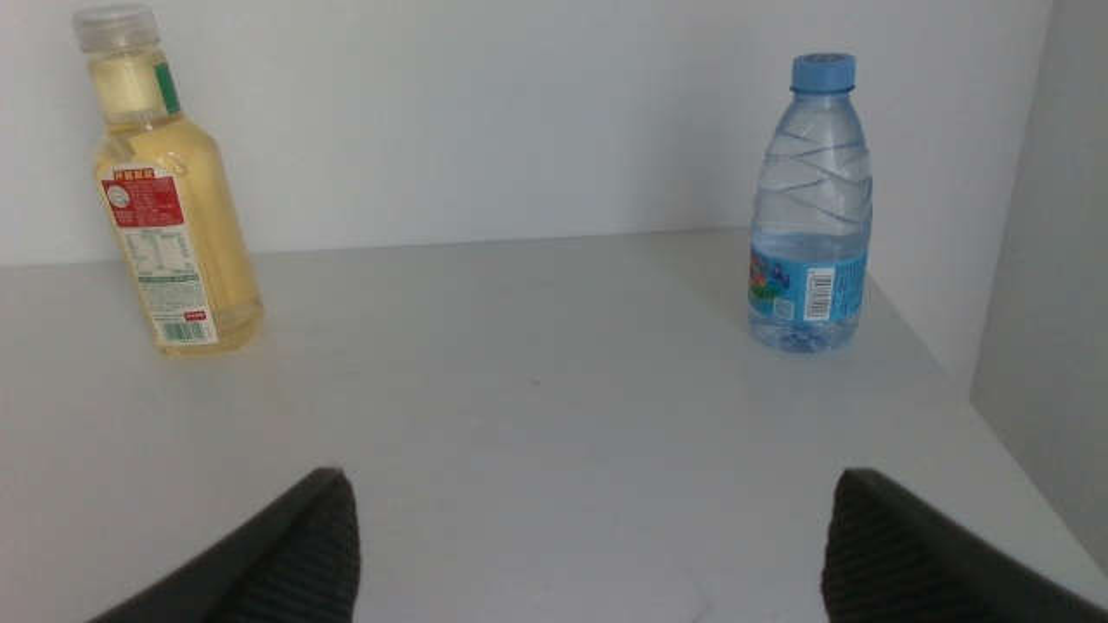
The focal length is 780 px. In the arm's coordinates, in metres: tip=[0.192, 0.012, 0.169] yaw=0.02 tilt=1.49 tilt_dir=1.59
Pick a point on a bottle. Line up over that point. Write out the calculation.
Bottle: at (160, 173)
Going straight down, the gripper lands: below the image
Offset right in the image ≈ -0.232 m
Offset up in the image ≈ 0.341 m
Image right, in the arm's axes = (cos(yaw), sin(yaw)) = (cos(0.02), sin(0.02)) = (1.000, 0.020)
Image up, in the arm's axes = (-sin(yaw), cos(yaw)) = (-0.020, 1.000)
Move = offset right × image right + offset up × image up = -0.232 × (1.000, 0.020) + 0.341 × (-0.020, 1.000) = (-0.239, 0.336) m
Goal = tip + move = (0.192, 0.012) + (-0.239, 0.336) = (-0.047, 0.348) m
Distance to move = √((-0.239)² + 0.336²) = 0.412 m
Lined up before the move (within 0.02 m)? 0.412 ≥ 0.02, so no
